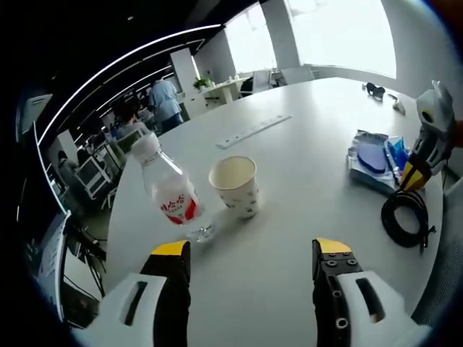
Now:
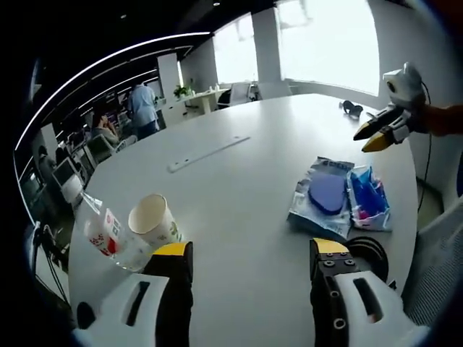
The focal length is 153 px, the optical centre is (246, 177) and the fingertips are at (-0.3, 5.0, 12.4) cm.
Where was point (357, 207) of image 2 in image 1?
[396, 168]
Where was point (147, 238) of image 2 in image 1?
[232, 196]
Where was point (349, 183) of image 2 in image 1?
[387, 150]
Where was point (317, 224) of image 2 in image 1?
[372, 177]
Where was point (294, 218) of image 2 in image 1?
[355, 173]
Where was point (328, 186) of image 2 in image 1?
[371, 152]
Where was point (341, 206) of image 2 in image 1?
[384, 167]
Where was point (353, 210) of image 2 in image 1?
[394, 170]
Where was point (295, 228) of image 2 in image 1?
[355, 183]
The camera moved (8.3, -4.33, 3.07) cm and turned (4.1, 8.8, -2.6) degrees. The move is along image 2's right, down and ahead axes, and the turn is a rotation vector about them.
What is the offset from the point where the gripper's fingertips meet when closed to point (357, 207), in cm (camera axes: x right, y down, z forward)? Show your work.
Same point in image 1: (396, 168)
Lens distortion: too large to triangulate
Depth ≈ 21.9 cm
Right of the camera ≈ 19.8 cm
Down from the camera ≈ 5.4 cm
From the fingertips = (right, down, depth) - fingertips = (19.8, 5.4, 21.9) - (-0.3, 5.0, 12.4) = (20.1, 0.4, 9.5) cm
Between the fingers? no
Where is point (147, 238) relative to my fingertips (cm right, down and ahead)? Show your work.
Same point in image 1: (232, 196)
Lens distortion: too large to triangulate
Depth ≈ 15.4 cm
Right of the camera ≈ -12.7 cm
Down from the camera ≈ 7.8 cm
From the fingertips = (right, down, depth) - fingertips = (-12.7, 7.8, 15.4) - (-0.3, 5.0, 12.4) = (-12.4, 2.8, 3.0) cm
Between the fingers? no
